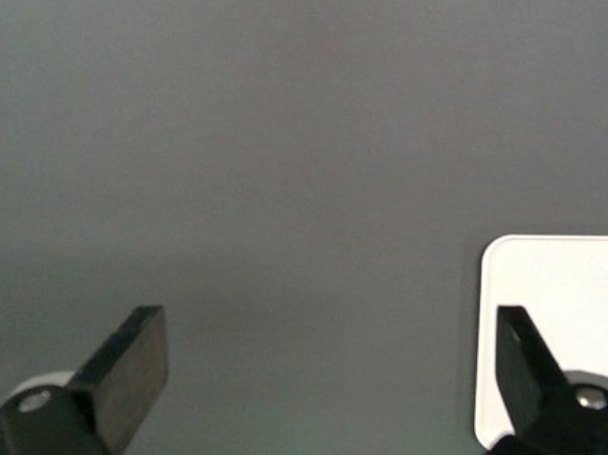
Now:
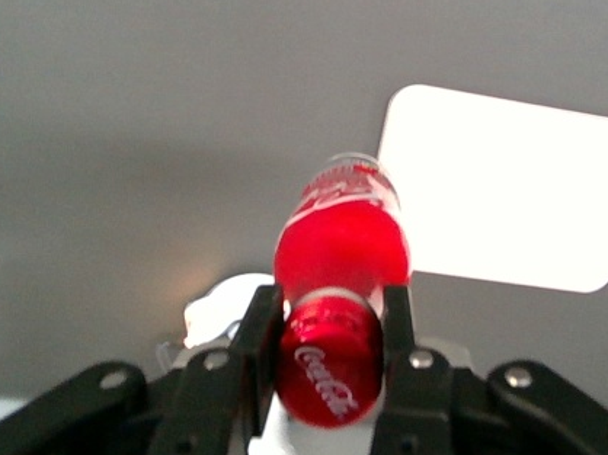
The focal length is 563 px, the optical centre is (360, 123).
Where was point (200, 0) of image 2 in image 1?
[255, 179]
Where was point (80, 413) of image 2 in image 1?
on the gripper
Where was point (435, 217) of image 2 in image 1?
hidden
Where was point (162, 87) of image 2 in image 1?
[224, 279]
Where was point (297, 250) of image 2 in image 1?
moved
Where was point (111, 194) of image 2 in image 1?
[179, 408]
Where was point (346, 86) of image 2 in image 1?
[427, 247]
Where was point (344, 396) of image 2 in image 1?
moved
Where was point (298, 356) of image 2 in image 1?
moved
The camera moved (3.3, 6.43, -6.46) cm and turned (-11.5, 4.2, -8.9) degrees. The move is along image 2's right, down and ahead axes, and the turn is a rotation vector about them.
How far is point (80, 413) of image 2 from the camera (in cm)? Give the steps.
Match in image 1: it moves with the camera, so can't triangulate
Estimated depth ≈ 9.6 cm
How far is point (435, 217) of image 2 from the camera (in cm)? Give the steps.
Match in image 1: hidden, so can't triangulate
Estimated depth ≈ 77.3 cm
